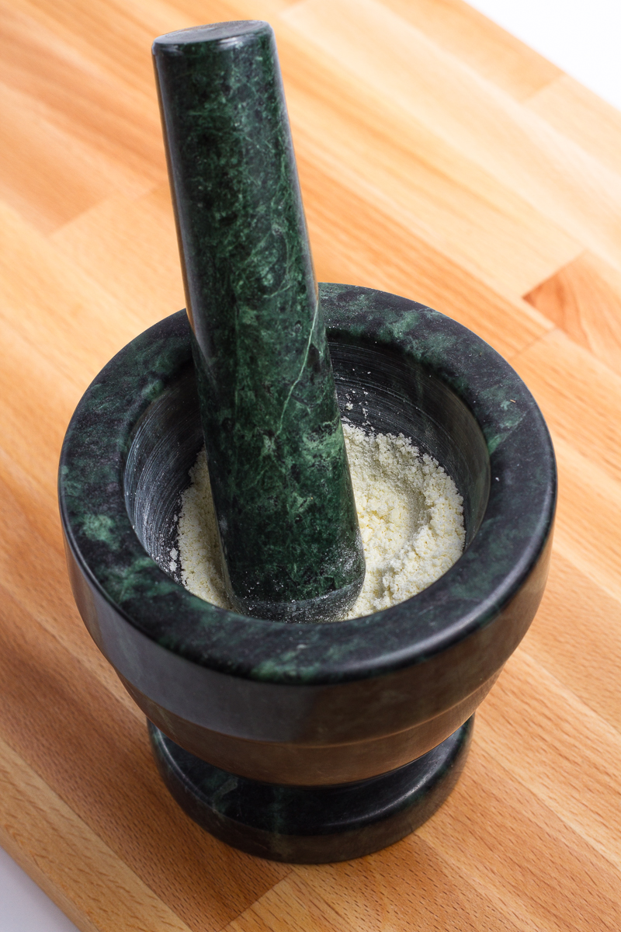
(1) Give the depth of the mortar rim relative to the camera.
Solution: around 11.7 inches
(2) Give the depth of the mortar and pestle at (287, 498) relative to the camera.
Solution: around 13.0 inches
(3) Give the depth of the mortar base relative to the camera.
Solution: around 14.4 inches
